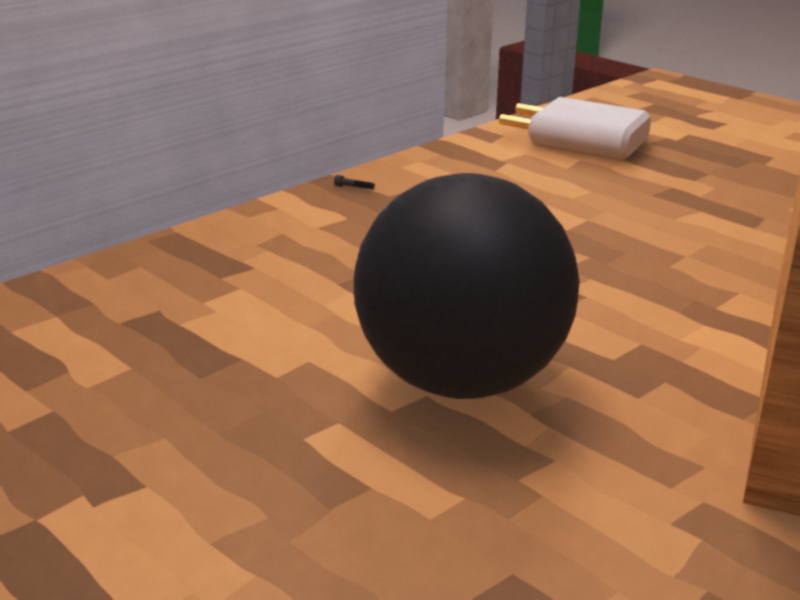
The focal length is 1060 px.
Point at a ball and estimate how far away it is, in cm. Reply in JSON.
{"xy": [466, 286], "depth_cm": 25.3}
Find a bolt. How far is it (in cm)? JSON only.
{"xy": [352, 182], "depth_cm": 42.3}
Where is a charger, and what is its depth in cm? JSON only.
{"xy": [584, 127], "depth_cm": 45.6}
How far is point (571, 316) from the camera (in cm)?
27.2
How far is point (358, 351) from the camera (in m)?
0.312
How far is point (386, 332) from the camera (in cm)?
26.5
